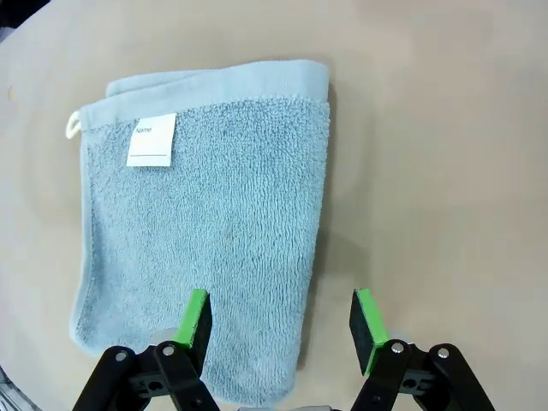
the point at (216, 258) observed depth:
162mm
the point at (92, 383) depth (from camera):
71mm
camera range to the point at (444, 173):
139mm
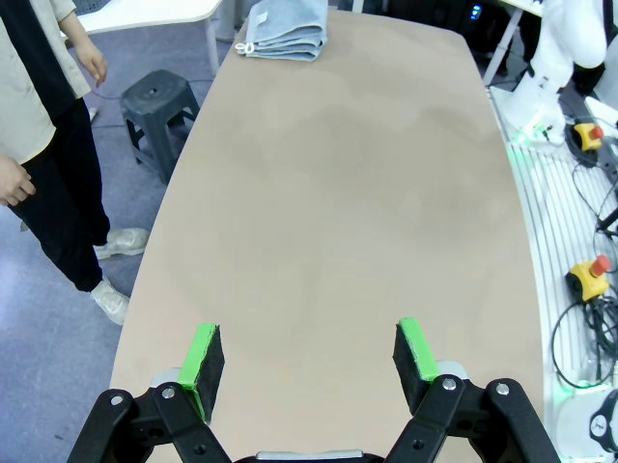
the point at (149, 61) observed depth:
2082mm
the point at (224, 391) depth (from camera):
388mm
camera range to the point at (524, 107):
758mm
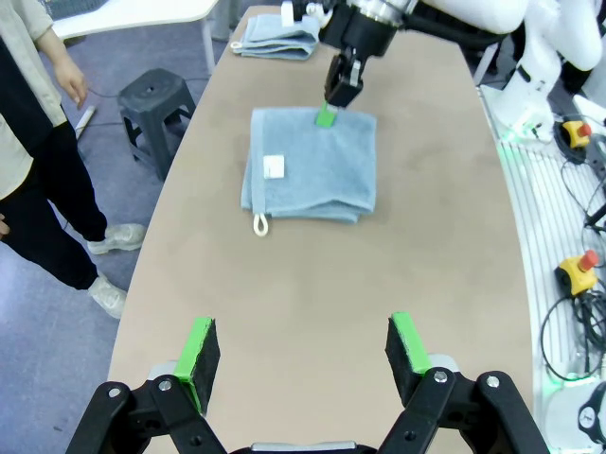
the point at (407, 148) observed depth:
578mm
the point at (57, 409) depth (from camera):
1055mm
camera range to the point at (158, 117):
1294mm
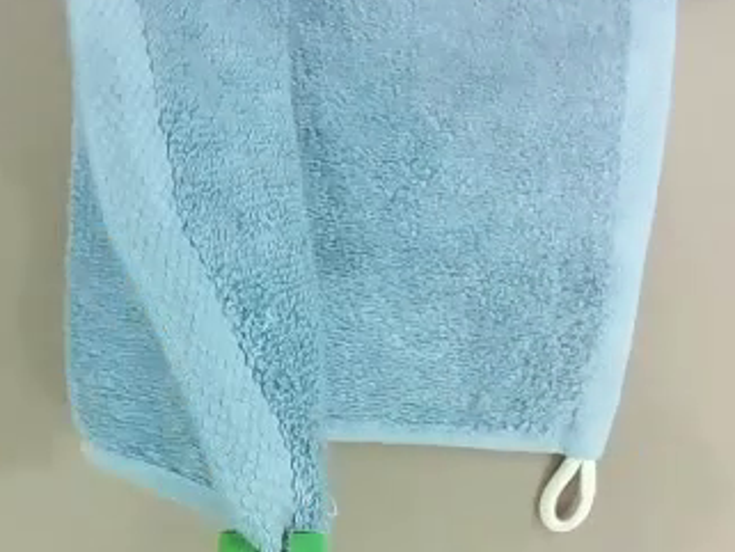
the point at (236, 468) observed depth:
137mm
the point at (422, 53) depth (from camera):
255mm
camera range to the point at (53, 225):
237mm
